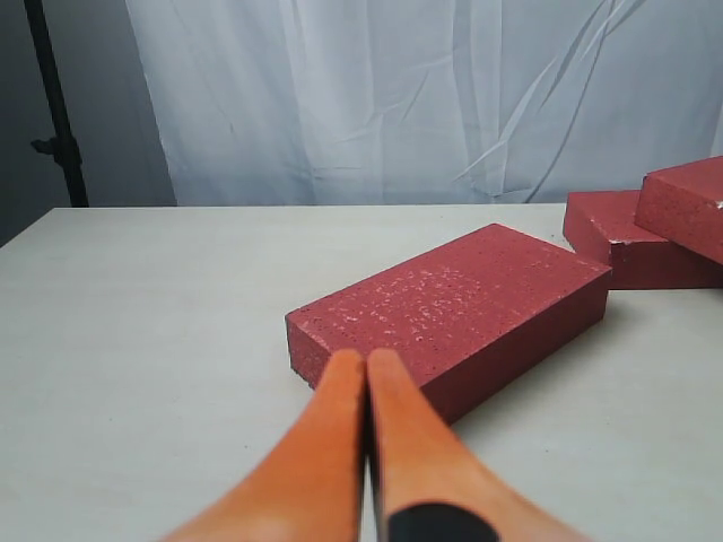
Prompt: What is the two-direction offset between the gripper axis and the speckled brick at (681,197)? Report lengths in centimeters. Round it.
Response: Right by 27 cm, down by 5 cm.

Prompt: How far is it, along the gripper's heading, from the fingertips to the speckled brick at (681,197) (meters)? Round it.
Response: Approx. 0.35 m.

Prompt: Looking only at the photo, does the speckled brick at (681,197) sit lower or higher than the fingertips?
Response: Higher.

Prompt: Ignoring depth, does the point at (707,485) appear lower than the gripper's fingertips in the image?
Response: Yes.

